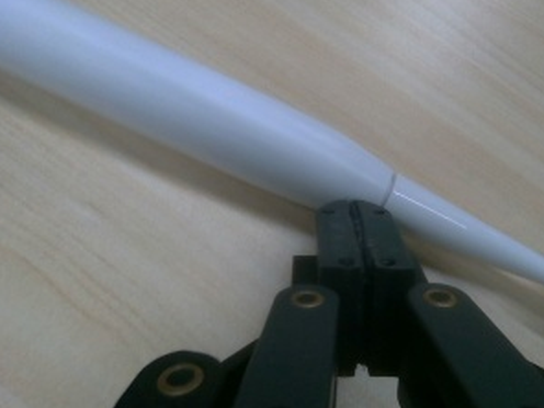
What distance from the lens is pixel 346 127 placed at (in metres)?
0.139

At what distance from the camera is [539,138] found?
0.146 metres

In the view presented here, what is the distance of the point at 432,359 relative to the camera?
0.058 meters

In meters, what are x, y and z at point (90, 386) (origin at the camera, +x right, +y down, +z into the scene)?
(-0.045, 0.046, 0.104)

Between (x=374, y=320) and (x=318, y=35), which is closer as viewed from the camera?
(x=374, y=320)

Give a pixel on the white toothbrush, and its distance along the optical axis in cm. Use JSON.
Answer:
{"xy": [199, 114], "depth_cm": 11.6}

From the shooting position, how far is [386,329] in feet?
0.247

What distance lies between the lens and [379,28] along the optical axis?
0.157m

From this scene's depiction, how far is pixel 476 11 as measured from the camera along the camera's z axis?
0.167 metres

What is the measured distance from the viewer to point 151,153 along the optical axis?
128 millimetres

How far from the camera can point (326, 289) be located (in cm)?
7.3

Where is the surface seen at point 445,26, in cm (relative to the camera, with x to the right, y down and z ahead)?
(7.3, -7.5, 16.1)

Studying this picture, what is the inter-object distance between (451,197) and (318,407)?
106 mm

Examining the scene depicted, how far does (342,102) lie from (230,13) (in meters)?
0.054

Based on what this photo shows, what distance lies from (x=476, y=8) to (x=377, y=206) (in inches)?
5.09

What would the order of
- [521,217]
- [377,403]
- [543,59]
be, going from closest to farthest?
[377,403] < [521,217] < [543,59]

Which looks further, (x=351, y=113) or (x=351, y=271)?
(x=351, y=113)
